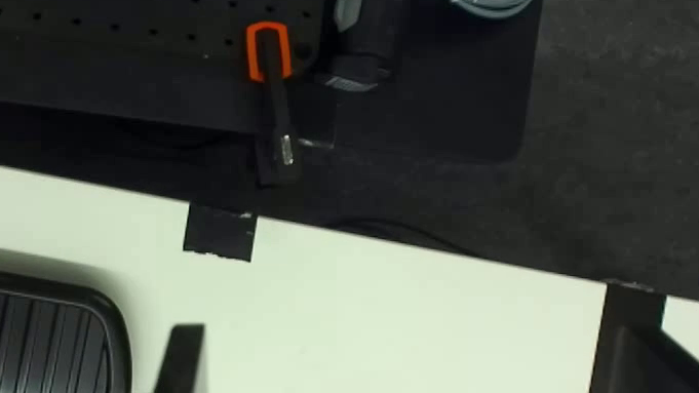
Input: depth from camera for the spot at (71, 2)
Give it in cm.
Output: Roughly 50.3 centimeters.
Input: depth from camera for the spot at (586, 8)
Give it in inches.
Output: Roughly 58.3 inches.
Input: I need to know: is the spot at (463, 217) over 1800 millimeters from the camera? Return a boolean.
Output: False
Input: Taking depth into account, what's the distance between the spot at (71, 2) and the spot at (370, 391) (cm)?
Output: Roughly 34.8 centimeters.
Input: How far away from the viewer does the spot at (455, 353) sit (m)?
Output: Roughly 0.574 meters.
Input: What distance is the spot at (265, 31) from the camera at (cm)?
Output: Roughly 51.4 centimeters.
